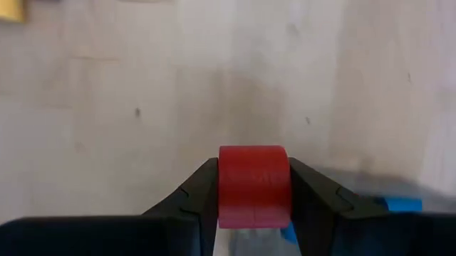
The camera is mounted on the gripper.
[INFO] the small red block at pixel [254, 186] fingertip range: 2.0 centimetres
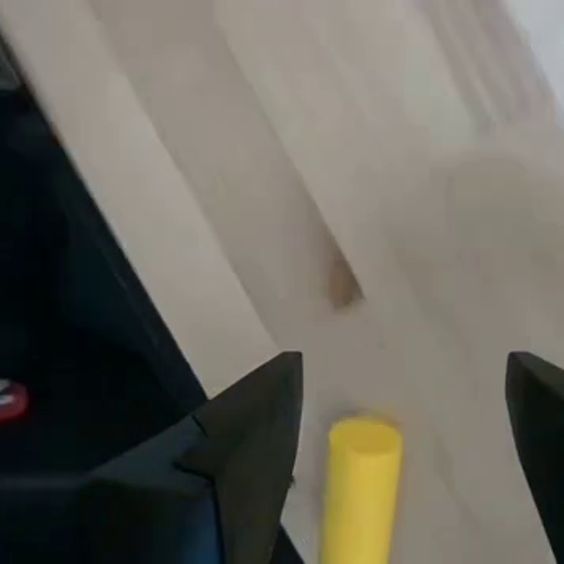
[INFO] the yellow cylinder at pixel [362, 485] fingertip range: 10.8 centimetres
